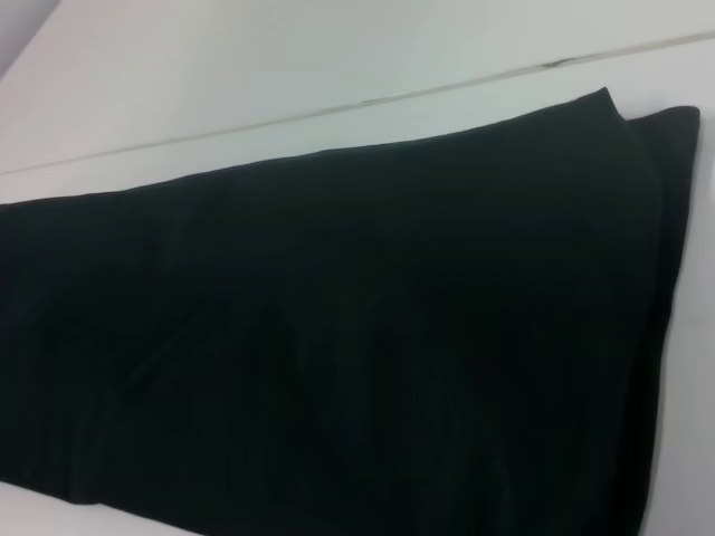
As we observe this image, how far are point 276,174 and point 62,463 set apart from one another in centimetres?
19.5

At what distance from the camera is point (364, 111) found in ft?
1.330

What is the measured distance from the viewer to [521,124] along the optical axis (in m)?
0.328

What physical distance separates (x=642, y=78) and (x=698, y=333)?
0.135 meters

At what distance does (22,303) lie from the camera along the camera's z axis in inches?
17.91

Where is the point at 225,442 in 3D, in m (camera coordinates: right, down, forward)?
(-0.061, 0.075, 0.296)

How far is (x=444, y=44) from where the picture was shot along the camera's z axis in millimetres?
406

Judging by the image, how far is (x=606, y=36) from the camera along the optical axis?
33.9 centimetres

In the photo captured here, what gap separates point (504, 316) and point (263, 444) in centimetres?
11.4

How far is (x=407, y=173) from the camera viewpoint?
34.8cm

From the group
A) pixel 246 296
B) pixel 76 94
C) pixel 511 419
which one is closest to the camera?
pixel 511 419

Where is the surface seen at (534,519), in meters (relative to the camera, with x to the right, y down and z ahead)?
(0.055, 0.080, 0.220)

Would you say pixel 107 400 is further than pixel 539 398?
Yes

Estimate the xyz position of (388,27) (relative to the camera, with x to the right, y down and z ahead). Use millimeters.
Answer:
(16, -160, 449)

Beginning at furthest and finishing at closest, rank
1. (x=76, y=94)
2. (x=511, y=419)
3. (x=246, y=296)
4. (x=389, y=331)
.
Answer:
(x=76, y=94)
(x=246, y=296)
(x=389, y=331)
(x=511, y=419)

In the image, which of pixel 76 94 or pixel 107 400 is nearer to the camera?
pixel 107 400

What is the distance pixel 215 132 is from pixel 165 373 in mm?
207

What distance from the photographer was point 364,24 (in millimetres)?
468

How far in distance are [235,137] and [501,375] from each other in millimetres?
286

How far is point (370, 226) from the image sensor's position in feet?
1.105

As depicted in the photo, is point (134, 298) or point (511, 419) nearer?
point (511, 419)

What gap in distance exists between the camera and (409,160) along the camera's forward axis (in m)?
0.353

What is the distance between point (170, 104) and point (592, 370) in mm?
423
